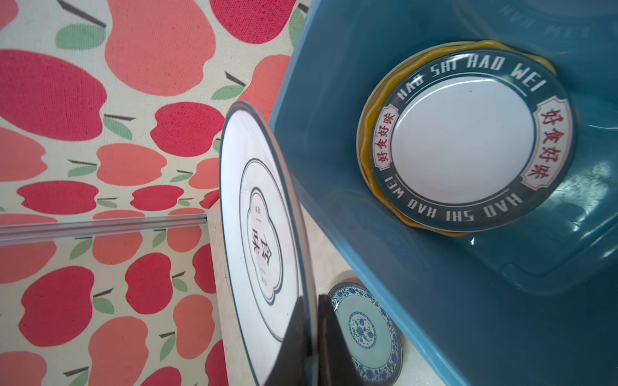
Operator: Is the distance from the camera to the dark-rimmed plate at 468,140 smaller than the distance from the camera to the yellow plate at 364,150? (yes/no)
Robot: Yes.
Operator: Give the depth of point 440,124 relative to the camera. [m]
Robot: 0.25 m.
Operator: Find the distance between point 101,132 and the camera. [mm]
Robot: 426 mm.
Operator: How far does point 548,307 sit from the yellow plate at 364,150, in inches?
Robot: 10 in.
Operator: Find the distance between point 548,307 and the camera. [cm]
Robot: 22 cm.
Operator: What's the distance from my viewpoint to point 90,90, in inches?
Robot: 14 in.
